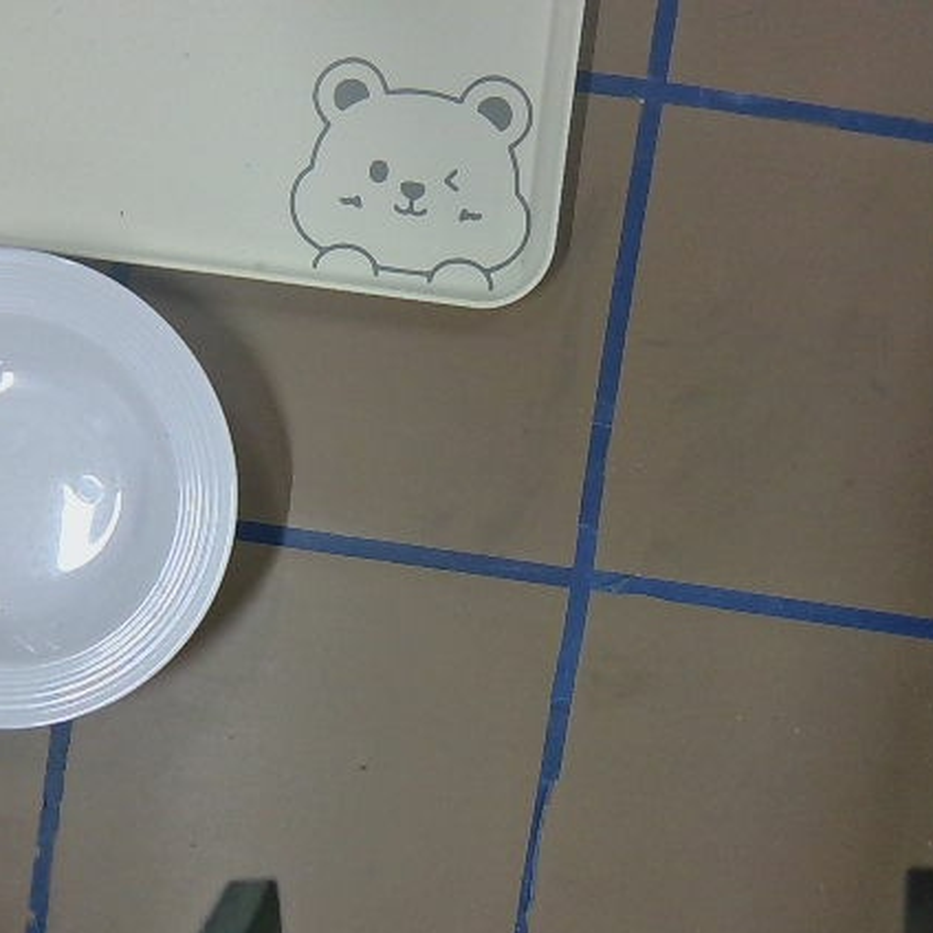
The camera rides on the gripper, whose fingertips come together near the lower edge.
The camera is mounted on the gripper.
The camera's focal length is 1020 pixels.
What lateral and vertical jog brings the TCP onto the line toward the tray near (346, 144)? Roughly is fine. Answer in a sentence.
It needs 92 mm to the left and 204 mm up.
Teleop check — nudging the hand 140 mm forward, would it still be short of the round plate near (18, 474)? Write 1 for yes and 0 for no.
1
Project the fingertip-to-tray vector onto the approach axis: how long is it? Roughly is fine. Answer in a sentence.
It's 355 mm.
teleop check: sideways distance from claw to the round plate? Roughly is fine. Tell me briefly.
Should be 253 mm to the left.
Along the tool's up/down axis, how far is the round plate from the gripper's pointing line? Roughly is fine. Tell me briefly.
Looks like 46 mm up.
